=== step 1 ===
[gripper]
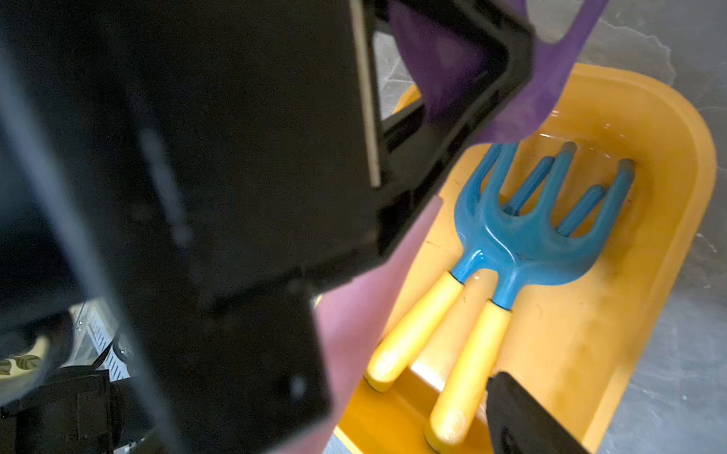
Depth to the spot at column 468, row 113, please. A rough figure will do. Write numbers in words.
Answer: eight centimetres
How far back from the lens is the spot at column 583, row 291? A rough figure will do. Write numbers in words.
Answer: twenty-one centimetres
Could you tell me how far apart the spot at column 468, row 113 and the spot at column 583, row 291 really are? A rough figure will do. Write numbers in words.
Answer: eighteen centimetres
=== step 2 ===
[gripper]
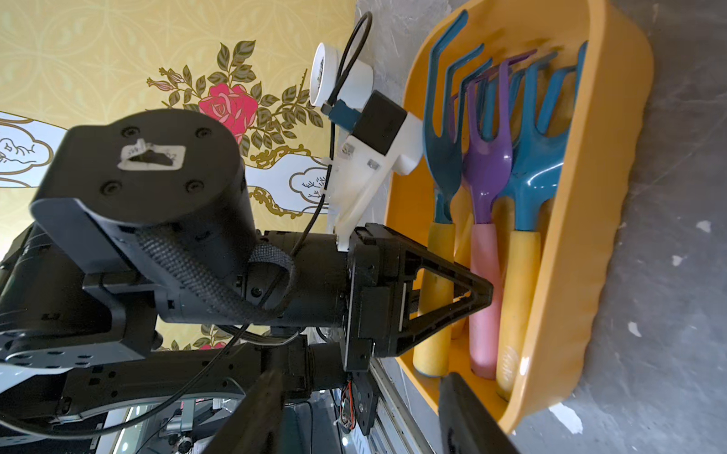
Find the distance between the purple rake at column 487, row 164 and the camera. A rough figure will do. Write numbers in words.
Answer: twenty-two centimetres
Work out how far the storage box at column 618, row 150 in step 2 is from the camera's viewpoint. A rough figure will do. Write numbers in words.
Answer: fifteen centimetres
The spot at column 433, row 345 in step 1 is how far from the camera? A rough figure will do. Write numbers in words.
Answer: twenty-four centimetres
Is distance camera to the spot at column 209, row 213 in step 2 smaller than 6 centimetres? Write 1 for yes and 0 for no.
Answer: 0
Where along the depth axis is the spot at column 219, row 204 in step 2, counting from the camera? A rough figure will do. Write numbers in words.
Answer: twelve centimetres
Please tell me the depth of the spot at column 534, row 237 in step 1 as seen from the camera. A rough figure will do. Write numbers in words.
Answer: nineteen centimetres
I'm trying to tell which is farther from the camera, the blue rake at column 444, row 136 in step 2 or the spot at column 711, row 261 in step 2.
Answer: the blue rake at column 444, row 136 in step 2
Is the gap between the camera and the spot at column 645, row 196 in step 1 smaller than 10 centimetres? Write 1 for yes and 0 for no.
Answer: 0
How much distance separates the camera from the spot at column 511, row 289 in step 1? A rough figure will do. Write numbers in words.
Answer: twenty centimetres
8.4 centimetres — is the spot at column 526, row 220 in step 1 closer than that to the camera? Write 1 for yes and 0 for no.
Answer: 0
